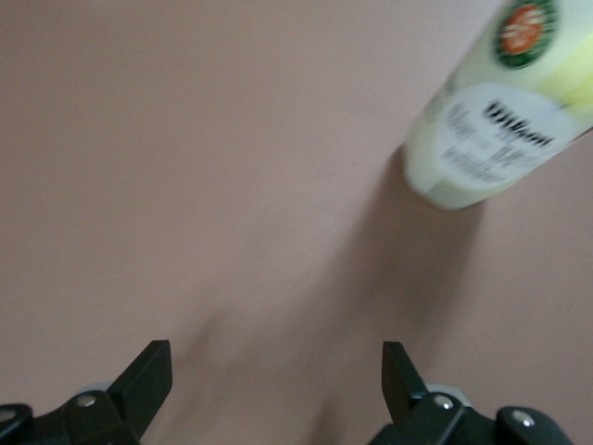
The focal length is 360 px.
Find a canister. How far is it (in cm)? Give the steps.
Position in the image: (491, 102)
Edge pixels: (460, 63), (569, 144)
Size in pixels = sqrt((569 - 460)^2 + (144 - 63)^2) = 136 px
Physical size ≈ 5.9 cm
Depth = focal length * physical size / size in pixels = 360 * 5.9 / 136 = 15.6 cm
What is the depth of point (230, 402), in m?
0.168
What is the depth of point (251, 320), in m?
0.184
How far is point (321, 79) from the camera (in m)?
0.260
